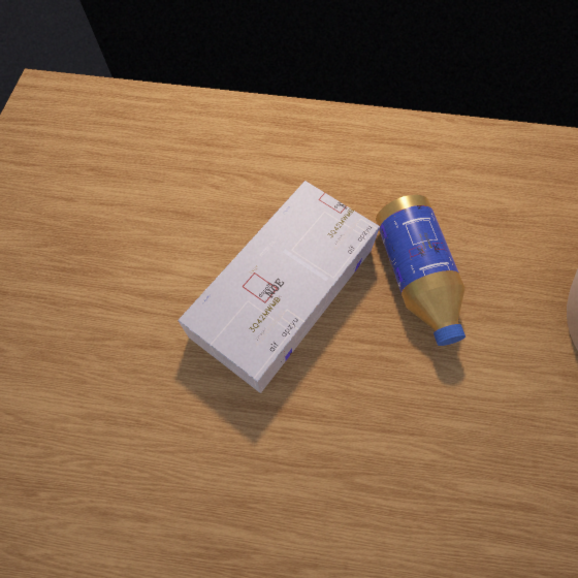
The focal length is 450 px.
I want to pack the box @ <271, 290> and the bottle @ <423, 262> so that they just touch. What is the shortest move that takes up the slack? 0.9 cm
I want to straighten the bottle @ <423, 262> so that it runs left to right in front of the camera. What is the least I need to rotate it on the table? 78°
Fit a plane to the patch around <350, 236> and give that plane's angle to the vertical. 90°
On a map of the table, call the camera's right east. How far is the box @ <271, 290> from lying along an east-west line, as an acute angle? 53°
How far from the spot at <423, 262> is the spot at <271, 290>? 16.5 cm
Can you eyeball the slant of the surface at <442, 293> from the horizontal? 32°
